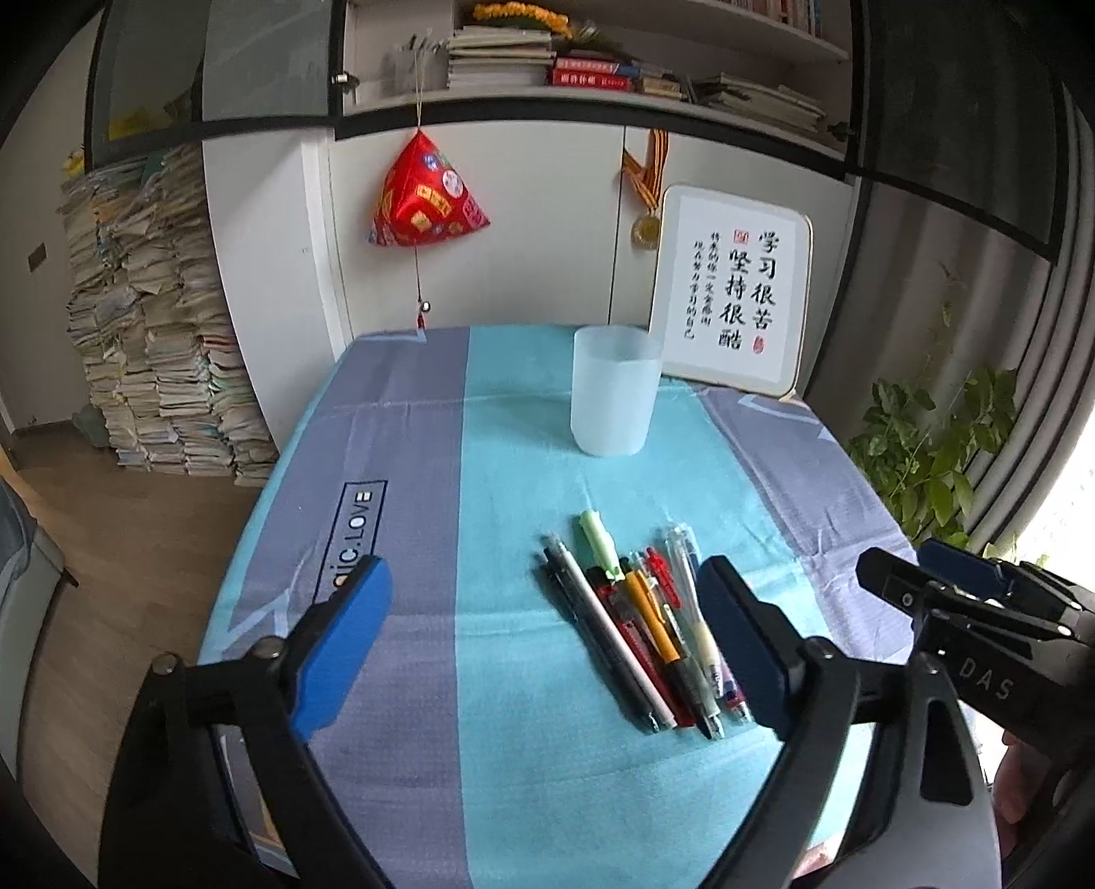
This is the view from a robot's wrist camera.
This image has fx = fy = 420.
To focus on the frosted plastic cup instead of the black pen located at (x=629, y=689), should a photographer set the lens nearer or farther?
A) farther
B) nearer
A) farther

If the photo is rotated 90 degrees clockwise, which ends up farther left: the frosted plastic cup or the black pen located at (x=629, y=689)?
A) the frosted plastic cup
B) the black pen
B) the black pen

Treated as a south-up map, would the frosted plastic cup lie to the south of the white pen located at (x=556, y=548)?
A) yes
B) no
A) yes

